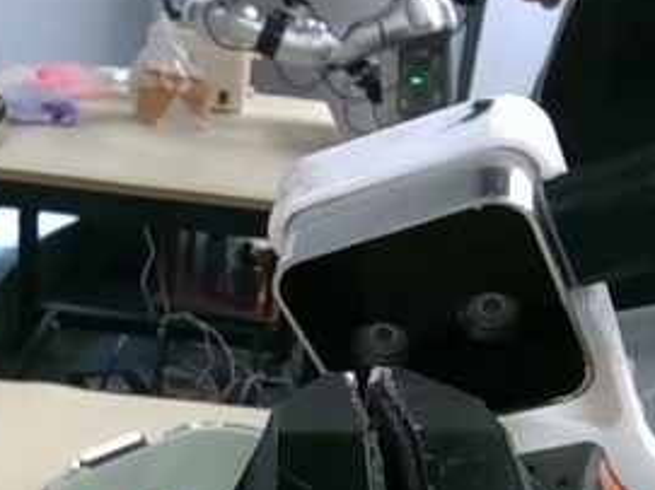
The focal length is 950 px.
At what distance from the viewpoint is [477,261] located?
143 millimetres

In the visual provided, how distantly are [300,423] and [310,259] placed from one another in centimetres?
6.8

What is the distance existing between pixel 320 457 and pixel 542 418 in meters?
0.089

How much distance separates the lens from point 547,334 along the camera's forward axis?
14.8 centimetres

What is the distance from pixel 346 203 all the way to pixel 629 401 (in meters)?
0.056

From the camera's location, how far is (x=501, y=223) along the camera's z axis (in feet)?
0.459

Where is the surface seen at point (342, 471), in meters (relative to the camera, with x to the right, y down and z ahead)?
(0.001, 0.017, 0.072)

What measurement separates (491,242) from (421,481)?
75 millimetres

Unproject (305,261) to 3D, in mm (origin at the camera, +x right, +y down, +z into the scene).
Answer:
(-3, 3, 145)

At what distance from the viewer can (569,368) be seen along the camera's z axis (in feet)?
0.495

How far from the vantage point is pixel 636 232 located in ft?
0.466

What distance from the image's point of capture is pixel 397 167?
0.142m

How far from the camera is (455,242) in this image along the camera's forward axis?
14.2cm

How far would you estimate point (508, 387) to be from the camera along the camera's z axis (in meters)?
0.154

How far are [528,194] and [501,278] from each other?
0.013m

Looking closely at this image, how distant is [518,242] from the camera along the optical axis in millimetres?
141

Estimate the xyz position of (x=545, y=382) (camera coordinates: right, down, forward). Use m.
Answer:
(0.034, 0.022, 0.153)
